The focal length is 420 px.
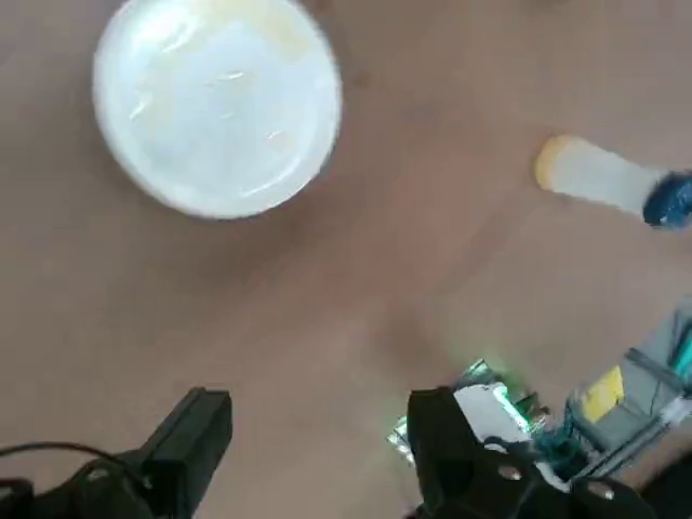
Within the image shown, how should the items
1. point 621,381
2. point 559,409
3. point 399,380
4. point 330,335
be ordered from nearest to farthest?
point 330,335
point 399,380
point 559,409
point 621,381

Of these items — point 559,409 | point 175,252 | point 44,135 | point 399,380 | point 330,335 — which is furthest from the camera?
point 559,409

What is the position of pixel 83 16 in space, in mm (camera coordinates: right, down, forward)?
(-184, -172, 288)

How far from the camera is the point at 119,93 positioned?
11.91 inches

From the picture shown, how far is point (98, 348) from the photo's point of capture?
403 millimetres

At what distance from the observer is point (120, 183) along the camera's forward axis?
1.129ft

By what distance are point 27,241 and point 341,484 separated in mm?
558

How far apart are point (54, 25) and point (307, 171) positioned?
20.7cm

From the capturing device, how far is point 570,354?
0.764m

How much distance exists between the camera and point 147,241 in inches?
14.75

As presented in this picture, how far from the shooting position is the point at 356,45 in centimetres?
36.7

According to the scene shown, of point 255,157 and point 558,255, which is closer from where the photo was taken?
point 255,157

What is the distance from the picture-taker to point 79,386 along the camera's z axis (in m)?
0.413

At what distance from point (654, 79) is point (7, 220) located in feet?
2.345

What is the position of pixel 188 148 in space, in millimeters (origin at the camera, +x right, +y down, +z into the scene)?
(-133, -96, 346)

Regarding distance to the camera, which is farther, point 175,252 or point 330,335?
point 330,335

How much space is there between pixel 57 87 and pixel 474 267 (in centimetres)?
47.5

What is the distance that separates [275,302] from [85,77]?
262 millimetres

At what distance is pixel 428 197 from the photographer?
474 mm

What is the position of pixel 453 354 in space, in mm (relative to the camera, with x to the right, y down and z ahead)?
(156, 135, 625)

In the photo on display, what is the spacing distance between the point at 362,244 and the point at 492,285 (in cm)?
22.8

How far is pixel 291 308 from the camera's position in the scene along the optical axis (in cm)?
47.0

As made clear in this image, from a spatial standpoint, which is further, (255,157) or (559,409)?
(559,409)
